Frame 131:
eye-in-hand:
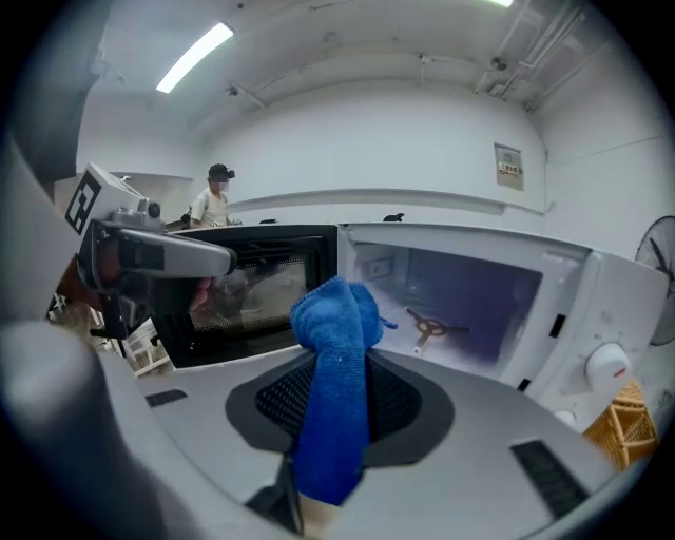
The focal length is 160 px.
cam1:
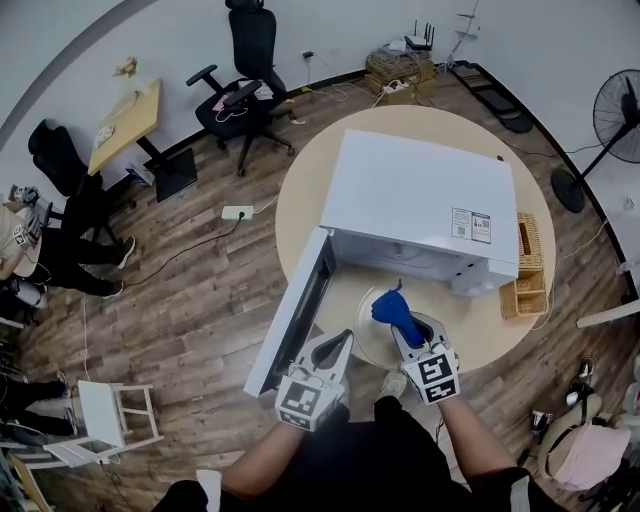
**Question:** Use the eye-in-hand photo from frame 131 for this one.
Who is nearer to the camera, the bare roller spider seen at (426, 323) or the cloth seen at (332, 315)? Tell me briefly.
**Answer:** The cloth.

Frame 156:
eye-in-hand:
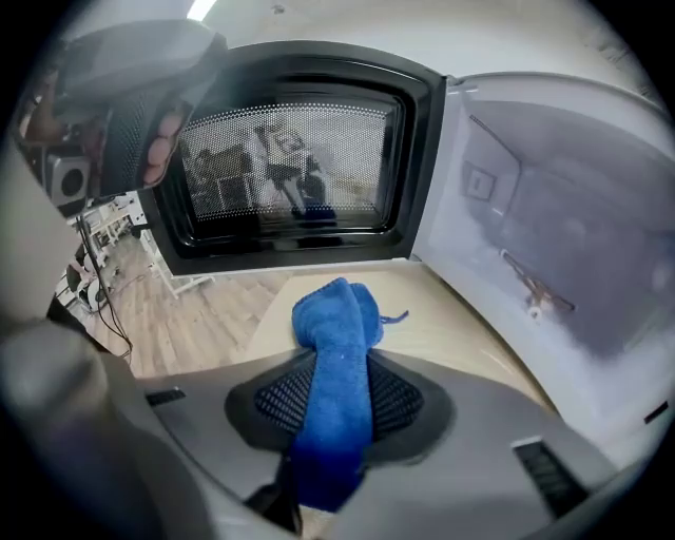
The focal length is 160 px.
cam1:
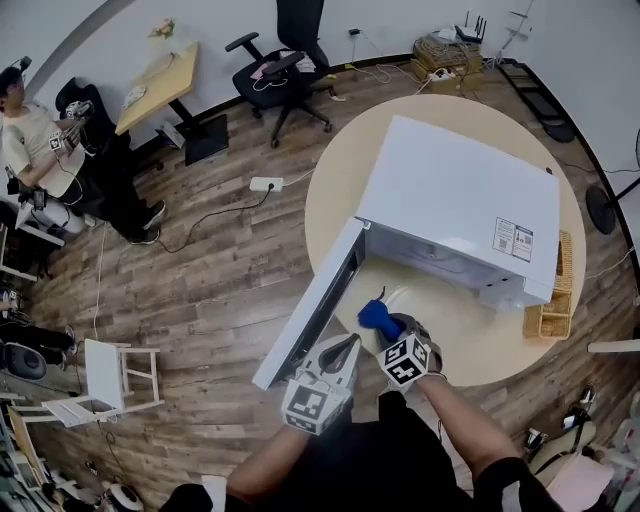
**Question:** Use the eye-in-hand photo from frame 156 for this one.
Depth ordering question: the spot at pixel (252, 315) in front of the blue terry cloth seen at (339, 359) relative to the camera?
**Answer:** No

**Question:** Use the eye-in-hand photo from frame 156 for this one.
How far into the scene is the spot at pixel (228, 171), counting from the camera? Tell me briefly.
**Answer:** Somewhere near 0.129 meters.

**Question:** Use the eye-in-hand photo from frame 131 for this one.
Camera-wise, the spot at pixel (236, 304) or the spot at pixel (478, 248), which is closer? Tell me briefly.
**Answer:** It looks like the spot at pixel (478, 248) is nearer.

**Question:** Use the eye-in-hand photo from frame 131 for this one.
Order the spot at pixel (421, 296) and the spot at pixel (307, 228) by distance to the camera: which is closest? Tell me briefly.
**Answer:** The spot at pixel (307, 228), I think.

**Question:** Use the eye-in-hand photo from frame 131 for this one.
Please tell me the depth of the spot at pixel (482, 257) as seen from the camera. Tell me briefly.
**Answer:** Approximately 0.130 meters.

